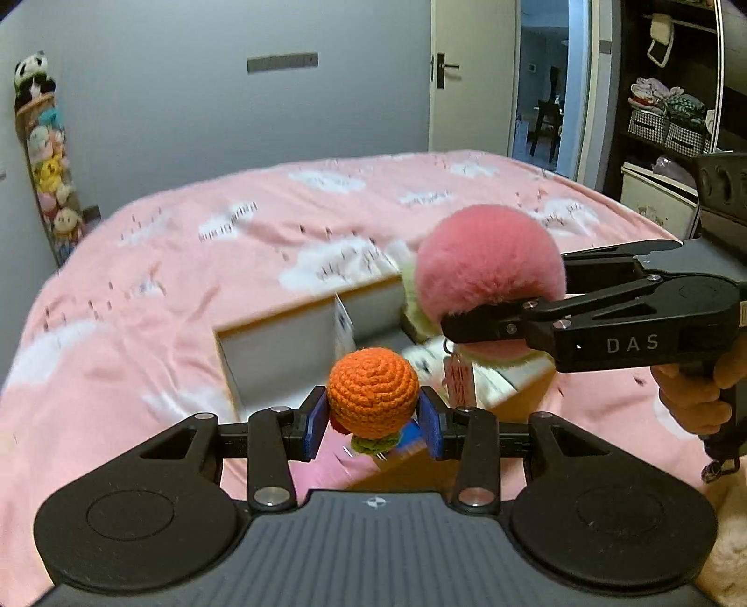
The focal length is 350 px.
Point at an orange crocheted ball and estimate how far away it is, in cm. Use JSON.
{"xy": [371, 386], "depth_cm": 13.5}
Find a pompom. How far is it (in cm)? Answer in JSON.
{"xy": [487, 265], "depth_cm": 15.5}
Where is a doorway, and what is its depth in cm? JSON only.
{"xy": [546, 84], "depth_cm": 423.6}
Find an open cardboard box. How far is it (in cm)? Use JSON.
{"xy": [275, 345], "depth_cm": 40.0}
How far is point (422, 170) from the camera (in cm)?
120.1
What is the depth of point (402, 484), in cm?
27.1
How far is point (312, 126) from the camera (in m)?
1.94
